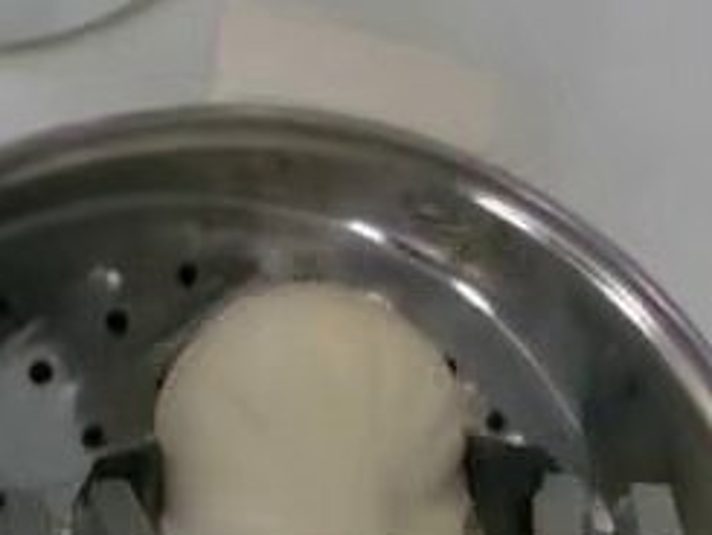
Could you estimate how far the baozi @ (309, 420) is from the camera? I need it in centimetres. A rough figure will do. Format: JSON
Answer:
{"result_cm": 22}
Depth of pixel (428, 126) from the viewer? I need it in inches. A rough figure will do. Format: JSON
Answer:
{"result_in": 19}
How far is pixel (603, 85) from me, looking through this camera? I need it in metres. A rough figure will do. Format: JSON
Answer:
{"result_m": 0.51}
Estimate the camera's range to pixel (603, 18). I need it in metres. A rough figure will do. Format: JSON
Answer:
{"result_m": 0.51}
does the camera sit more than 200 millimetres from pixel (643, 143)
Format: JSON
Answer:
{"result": true}
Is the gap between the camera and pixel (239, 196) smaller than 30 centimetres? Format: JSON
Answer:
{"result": true}
